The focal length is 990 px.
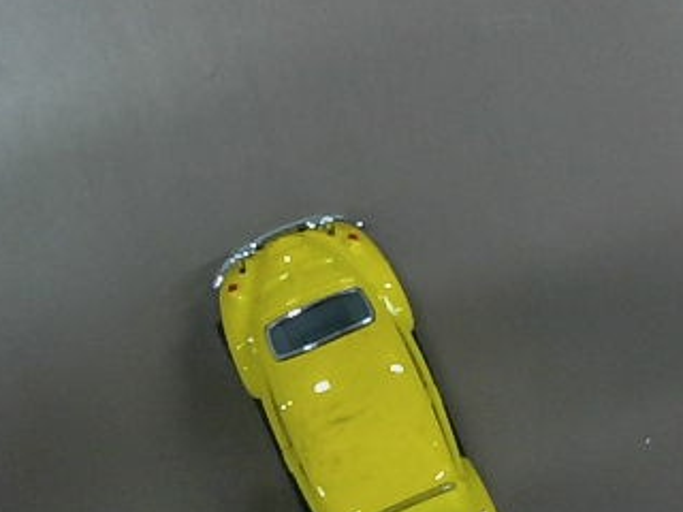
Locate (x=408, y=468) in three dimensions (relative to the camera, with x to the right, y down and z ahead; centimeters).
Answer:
(1.6, 5.2, 24.1)

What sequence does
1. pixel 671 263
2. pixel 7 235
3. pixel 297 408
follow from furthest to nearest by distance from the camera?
pixel 671 263 → pixel 7 235 → pixel 297 408

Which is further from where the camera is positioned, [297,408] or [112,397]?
[112,397]

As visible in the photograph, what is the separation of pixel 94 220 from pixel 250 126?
48 millimetres

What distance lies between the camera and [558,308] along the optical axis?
27.7 cm

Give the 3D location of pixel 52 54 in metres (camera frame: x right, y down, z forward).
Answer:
(-0.075, -0.052, 0.256)

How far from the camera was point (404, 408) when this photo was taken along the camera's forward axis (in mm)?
240

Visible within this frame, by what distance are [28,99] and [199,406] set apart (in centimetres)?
9.3

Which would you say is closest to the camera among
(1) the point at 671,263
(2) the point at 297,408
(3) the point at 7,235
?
(2) the point at 297,408

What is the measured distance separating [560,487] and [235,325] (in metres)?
0.107

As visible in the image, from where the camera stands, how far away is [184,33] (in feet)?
0.852

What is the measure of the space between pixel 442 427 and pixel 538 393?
0.042 metres

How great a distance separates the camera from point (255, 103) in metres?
0.263

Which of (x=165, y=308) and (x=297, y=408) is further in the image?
(x=165, y=308)

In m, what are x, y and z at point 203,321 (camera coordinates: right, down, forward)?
(-0.037, 0.018, 0.267)

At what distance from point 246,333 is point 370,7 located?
0.093 metres

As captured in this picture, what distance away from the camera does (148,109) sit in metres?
0.260

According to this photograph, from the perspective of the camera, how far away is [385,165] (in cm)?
26.9

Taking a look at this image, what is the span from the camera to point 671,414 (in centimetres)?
28.3

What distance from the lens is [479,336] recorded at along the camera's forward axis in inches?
10.84

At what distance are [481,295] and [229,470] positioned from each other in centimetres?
8.5

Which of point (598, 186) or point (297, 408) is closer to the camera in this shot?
point (297, 408)

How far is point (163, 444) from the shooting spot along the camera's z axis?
26.8cm
